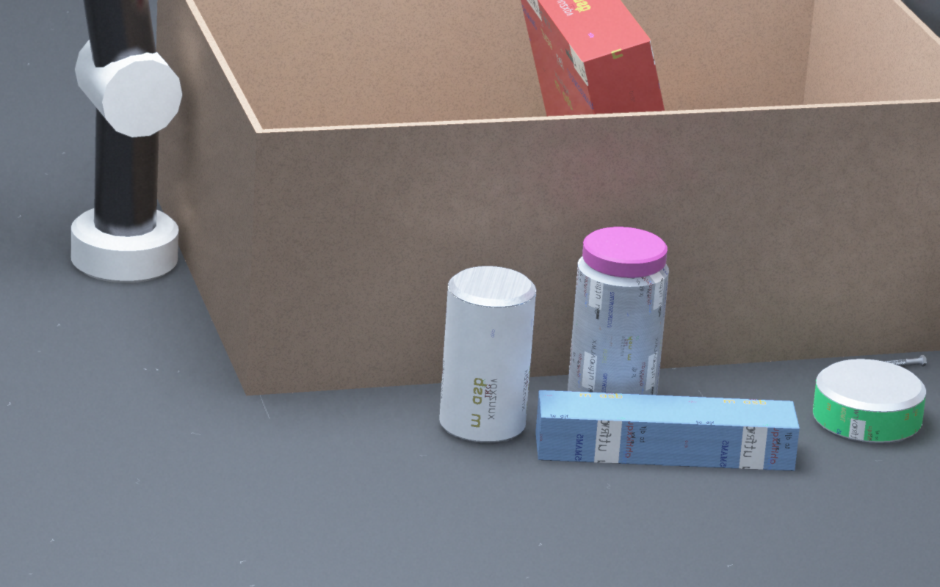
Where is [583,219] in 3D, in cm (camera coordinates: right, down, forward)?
(8.8, -5.8, 273.3)

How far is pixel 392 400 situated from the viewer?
273.0 centimetres

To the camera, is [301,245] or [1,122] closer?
[301,245]

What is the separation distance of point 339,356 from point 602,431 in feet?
0.733

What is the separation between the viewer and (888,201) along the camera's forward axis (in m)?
2.798

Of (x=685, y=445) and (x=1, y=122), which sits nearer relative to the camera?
(x=685, y=445)

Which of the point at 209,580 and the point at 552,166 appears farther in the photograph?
the point at 552,166

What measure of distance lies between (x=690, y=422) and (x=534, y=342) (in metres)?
0.178

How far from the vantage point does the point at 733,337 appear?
281.5 cm

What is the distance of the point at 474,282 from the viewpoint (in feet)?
8.681

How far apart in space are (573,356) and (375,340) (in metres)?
0.155

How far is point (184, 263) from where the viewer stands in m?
2.935

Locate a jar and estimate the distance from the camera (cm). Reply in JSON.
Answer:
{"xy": [619, 312], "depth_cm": 266.4}

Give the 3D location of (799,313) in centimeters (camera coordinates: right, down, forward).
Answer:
(26.3, 1.6, 282.2)

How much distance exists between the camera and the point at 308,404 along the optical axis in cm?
271.6

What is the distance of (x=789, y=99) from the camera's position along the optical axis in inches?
125.58

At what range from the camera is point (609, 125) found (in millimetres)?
2704

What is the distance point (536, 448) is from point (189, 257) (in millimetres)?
404

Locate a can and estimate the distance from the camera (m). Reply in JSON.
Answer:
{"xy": [487, 354], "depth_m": 2.637}
